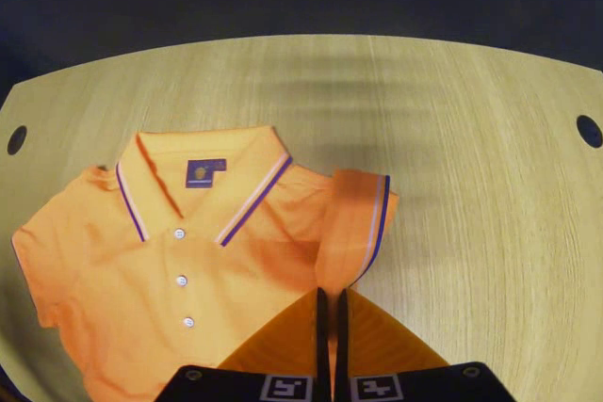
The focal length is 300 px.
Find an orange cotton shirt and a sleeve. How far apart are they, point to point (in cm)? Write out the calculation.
Orange cotton shirt: pixel (167, 251), depth ≈ 23.9 cm
Sleeve: pixel (359, 212), depth ≈ 15.8 cm
Difference across the image ≈ 17.3 cm
Depth difference = 23.9 − 15.8 = 8.1 cm
Total distance = √(difference across the image² + depth difference²) = √(17.3² + 8.1²) = 19.1 cm
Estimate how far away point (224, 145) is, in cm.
28.8
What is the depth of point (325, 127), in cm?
30.6
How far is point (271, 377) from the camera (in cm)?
6.7
